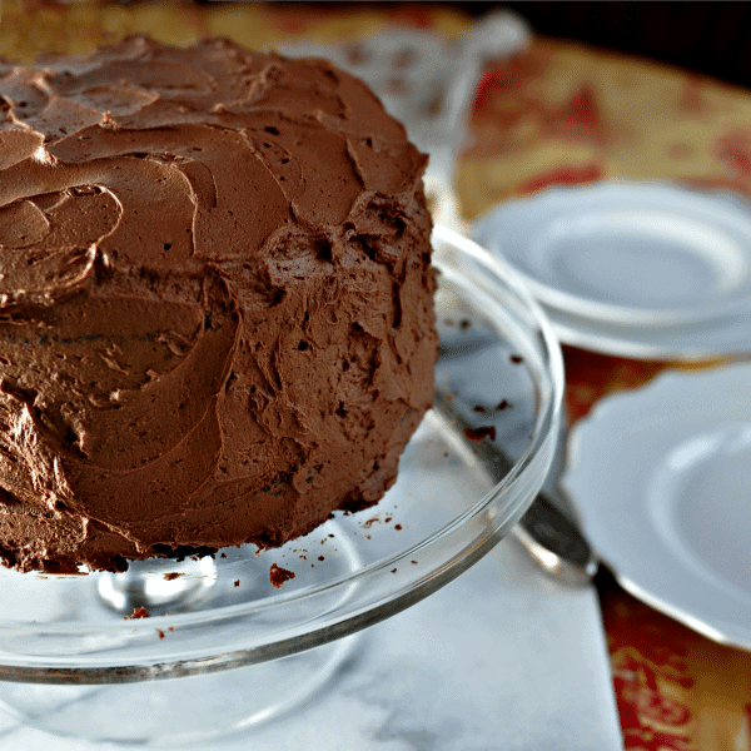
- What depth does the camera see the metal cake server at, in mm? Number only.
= 644
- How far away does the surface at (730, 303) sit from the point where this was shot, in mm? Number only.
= 769
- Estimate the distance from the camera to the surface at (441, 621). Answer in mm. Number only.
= 613
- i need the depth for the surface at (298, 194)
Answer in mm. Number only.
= 525
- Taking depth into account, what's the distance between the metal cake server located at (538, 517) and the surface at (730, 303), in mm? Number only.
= 209
